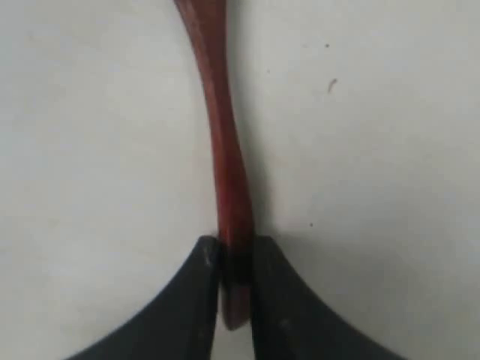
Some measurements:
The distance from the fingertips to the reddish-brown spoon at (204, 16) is 7.4 cm.
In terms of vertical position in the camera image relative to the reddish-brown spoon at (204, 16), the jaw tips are further down.
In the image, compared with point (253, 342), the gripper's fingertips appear higher.
